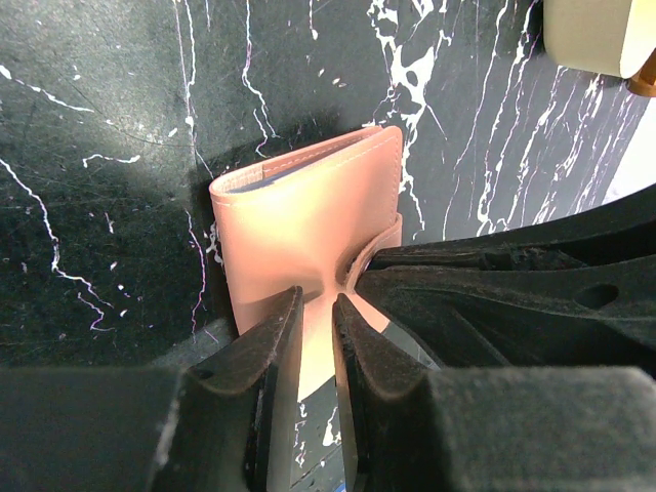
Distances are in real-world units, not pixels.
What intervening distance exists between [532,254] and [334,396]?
0.154 m

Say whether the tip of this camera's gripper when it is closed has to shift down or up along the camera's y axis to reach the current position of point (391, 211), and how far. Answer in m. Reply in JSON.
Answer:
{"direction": "up", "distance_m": 0.034}

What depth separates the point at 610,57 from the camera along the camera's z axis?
0.638 feet

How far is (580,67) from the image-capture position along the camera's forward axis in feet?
0.704

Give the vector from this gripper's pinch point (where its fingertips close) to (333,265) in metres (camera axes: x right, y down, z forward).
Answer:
(0.007, -0.013, 0.000)

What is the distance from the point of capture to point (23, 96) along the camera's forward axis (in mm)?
81

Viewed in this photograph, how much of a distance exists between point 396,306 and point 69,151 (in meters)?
0.109

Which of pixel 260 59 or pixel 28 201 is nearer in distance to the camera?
pixel 28 201

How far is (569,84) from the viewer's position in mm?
281

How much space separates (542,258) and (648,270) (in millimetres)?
33

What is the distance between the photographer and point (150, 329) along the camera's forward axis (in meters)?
0.127

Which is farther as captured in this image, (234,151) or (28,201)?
(234,151)

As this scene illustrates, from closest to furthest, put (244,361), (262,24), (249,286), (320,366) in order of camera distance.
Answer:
1. (244,361)
2. (262,24)
3. (249,286)
4. (320,366)

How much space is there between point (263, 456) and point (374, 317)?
5.08 inches

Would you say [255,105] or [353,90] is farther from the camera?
[353,90]

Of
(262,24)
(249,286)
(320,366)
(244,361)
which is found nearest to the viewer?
(244,361)

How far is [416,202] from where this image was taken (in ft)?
0.679

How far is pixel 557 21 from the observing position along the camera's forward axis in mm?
199

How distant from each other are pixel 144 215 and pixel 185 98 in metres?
0.033

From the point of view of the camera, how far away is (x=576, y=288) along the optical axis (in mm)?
103

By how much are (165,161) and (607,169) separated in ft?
1.827

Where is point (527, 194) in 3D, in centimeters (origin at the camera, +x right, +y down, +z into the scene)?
(16.7, -4.4, 32.2)

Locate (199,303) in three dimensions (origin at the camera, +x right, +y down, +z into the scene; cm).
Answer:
(-4.1, 1.9, 13.7)

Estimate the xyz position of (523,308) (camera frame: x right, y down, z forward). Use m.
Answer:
(0.059, 0.017, 0.116)

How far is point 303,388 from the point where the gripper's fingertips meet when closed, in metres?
0.046

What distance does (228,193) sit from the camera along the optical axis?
112 millimetres

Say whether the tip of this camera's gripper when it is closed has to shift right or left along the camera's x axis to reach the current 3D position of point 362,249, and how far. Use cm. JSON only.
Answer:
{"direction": "right", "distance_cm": 1.8}
